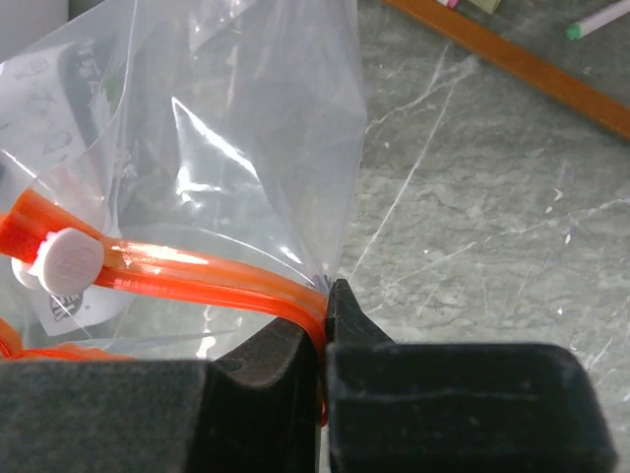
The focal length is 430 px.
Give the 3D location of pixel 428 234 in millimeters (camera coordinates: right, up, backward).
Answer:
(109, 2, -400)

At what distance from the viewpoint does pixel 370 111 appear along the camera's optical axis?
15.96 inches

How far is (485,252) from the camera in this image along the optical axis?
15.35 inches

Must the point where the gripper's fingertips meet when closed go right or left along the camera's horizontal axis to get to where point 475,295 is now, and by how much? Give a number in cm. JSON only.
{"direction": "right", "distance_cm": 14.7}

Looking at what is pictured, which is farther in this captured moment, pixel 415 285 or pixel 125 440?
pixel 415 285

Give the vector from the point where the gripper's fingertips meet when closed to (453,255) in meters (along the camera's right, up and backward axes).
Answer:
(0.126, 0.000, -0.247)

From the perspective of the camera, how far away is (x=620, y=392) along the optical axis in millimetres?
369

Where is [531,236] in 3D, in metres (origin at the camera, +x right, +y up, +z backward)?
(0.201, 0.000, -0.382)

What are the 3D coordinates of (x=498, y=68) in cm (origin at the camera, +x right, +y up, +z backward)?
(17.1, 15.6, -38.3)

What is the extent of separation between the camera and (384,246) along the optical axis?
409 millimetres

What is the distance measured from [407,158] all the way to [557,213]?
148 mm

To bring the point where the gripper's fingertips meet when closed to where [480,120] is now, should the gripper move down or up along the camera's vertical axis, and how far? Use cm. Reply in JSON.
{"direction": "up", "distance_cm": 12.6}

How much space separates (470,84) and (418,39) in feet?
0.21

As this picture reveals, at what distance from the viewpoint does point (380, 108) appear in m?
0.41

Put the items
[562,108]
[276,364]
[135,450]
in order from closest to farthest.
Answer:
[135,450] < [276,364] < [562,108]

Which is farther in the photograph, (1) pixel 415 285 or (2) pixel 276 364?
(1) pixel 415 285

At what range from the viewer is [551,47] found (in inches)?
14.46

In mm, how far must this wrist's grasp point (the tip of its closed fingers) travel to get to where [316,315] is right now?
42

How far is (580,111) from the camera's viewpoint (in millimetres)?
353

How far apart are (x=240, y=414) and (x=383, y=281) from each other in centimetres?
37.4

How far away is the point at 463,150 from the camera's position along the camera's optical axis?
1.284 ft

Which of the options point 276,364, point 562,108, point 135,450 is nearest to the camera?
point 135,450

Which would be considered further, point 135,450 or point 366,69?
point 366,69

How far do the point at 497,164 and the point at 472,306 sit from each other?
13.6cm

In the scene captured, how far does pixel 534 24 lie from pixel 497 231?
0.622 feet

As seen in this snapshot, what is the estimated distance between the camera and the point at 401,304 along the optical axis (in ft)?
1.33
